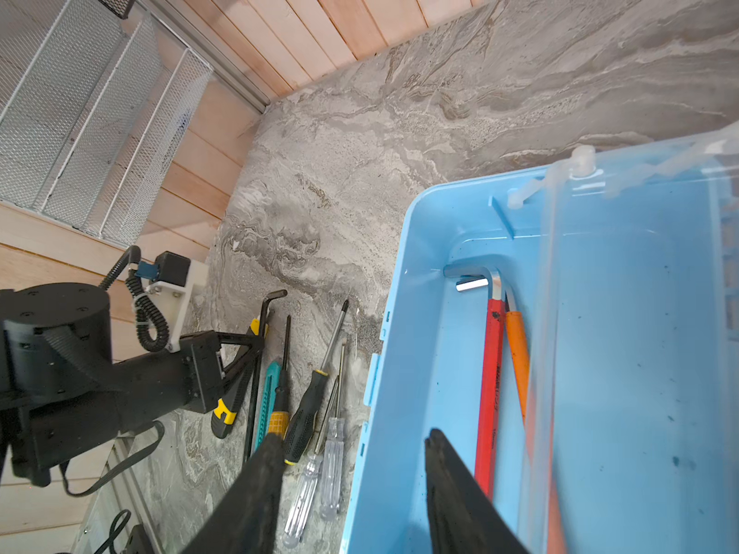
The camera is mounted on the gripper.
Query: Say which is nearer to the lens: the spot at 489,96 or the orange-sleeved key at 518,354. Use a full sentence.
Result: Of the spot at 489,96 and the orange-sleeved key at 518,354, the camera is closer to the orange-sleeved key at 518,354.
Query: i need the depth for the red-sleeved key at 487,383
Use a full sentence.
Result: The distance from the camera to the red-sleeved key at 487,383 is 8.6 inches.
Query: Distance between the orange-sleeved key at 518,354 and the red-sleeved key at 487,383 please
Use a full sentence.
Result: Taking depth into account, the orange-sleeved key at 518,354 and the red-sleeved key at 487,383 are 1.1 inches apart.
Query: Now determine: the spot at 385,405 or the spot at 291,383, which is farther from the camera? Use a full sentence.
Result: From the camera's viewpoint, the farther of the spot at 385,405 and the spot at 291,383 is the spot at 291,383.
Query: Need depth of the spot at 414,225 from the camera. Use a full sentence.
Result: The z-distance from the camera to the spot at 414,225 is 9.2 inches.
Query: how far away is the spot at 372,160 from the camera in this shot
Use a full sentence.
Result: The spot at 372,160 sits 15.3 inches from the camera.
